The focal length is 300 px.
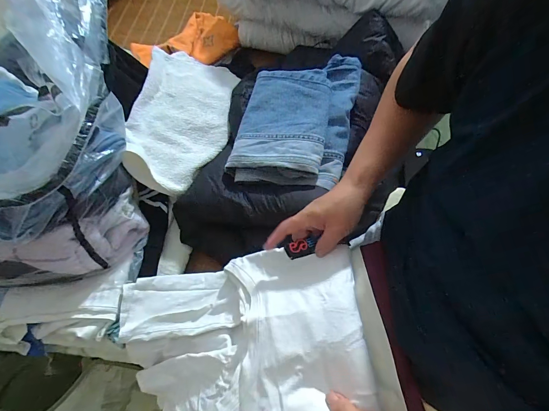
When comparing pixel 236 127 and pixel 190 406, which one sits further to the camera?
pixel 236 127

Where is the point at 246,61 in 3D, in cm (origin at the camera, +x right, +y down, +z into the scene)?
(-7.5, -38.6, 80.1)

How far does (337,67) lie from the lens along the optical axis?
1.803ft

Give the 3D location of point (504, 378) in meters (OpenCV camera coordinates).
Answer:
(0.209, 0.157, 0.271)

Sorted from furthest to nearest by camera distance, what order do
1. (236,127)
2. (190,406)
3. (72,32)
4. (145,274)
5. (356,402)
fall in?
1. (236,127)
2. (145,274)
3. (190,406)
4. (356,402)
5. (72,32)

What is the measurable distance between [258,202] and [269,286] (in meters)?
0.137

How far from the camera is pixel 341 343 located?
0.336 metres

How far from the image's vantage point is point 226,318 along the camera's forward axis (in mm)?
458

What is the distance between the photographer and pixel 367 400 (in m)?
0.316

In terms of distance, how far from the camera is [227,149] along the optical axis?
58.3 cm

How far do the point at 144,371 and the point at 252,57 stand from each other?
29.48 inches

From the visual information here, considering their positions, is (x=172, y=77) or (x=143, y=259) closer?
(x=143, y=259)

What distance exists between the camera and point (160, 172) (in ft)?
1.747

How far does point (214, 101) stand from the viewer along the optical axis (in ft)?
2.037

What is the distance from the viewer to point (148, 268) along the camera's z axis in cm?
50.2

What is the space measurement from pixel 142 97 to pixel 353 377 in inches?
22.96

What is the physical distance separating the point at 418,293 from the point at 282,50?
669 millimetres

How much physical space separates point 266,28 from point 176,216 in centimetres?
50.9

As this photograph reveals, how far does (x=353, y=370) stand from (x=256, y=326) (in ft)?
0.412

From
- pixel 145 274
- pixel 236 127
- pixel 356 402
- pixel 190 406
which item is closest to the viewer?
pixel 356 402

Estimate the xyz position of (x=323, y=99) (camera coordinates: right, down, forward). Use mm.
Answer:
(84, -182, 515)

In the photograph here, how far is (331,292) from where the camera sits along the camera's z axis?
1.204 ft

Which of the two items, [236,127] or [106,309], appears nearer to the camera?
[106,309]
